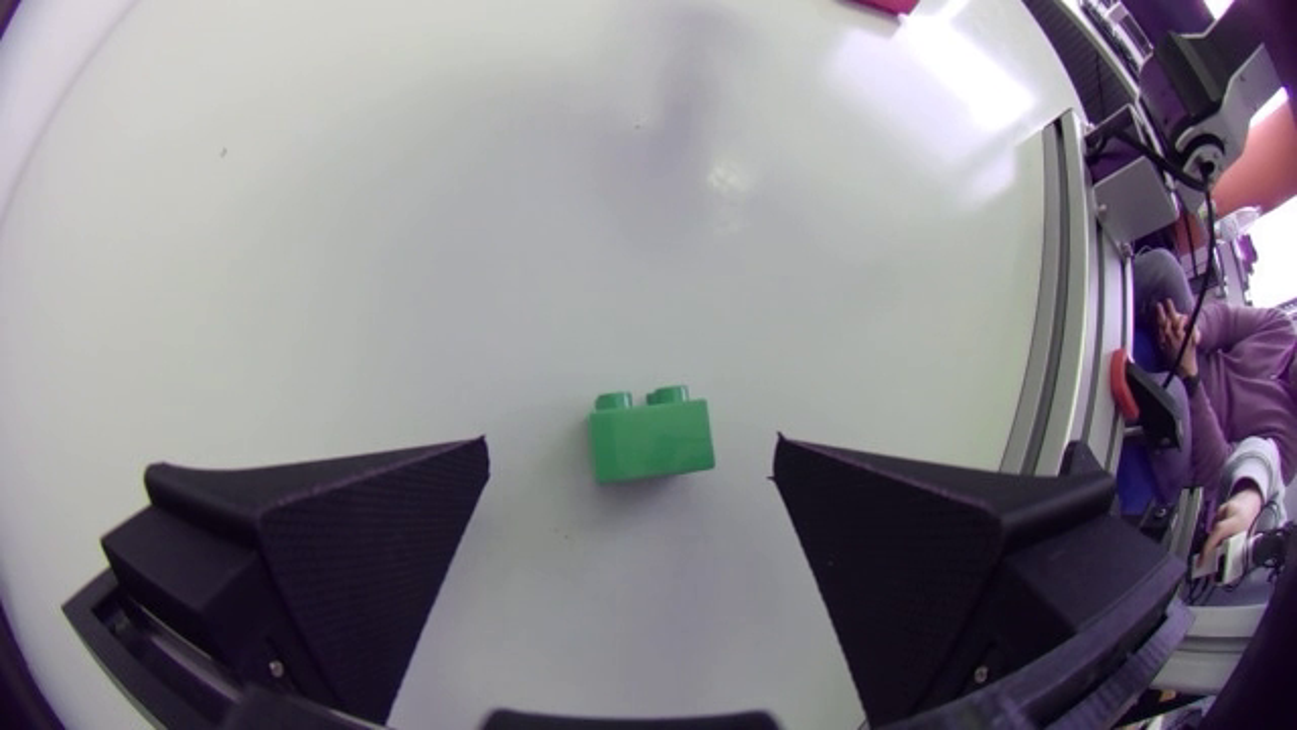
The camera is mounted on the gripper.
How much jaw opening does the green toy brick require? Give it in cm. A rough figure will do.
2

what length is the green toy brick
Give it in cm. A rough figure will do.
3

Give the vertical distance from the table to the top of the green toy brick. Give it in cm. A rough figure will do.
3

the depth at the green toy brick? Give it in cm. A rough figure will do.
12

